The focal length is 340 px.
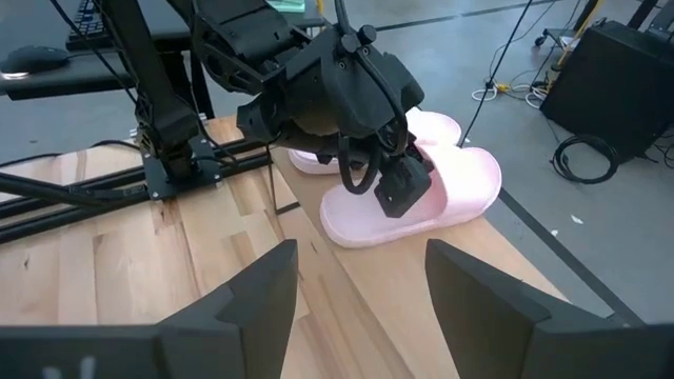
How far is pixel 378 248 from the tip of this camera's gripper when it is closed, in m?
0.301

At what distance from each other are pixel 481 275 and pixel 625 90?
243.7cm

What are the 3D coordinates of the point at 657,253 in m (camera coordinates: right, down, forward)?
(1.583, 0.299, 1.639)

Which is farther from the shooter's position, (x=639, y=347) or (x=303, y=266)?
(x=303, y=266)

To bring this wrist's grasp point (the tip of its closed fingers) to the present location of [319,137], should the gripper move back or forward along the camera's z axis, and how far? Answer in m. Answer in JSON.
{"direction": "forward", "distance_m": 0.200}

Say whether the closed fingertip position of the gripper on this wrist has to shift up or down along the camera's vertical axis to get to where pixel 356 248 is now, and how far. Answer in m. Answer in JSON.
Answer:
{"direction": "down", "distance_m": 0.049}

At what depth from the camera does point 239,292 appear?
6.8 centimetres

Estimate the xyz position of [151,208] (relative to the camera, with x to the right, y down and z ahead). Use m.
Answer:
(-0.323, 0.031, 0.601)

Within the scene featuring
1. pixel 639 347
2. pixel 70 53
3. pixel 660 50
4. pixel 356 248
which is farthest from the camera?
pixel 660 50

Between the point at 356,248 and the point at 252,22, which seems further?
the point at 356,248

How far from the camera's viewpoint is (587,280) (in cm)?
151.7

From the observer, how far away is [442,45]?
2.966 metres

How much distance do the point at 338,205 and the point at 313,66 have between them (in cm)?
21.8

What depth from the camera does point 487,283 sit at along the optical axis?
0.073 metres

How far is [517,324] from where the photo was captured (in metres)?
0.062

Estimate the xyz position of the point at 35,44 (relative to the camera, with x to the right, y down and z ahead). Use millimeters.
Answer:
(-686, -339, 776)

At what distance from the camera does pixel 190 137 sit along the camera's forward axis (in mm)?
546

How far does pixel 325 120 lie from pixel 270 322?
0.197m

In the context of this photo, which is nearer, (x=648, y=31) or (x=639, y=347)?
(x=639, y=347)

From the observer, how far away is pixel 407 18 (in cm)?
334.0

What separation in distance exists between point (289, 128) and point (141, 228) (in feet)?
1.363

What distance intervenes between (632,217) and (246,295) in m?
2.342

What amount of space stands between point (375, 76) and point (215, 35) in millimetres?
137

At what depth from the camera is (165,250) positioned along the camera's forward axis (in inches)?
21.62

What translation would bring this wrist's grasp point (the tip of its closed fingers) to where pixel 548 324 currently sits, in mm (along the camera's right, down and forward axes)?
(26, 4, -52)

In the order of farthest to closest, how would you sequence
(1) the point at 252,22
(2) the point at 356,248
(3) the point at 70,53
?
(3) the point at 70,53
(2) the point at 356,248
(1) the point at 252,22

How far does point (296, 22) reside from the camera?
799mm
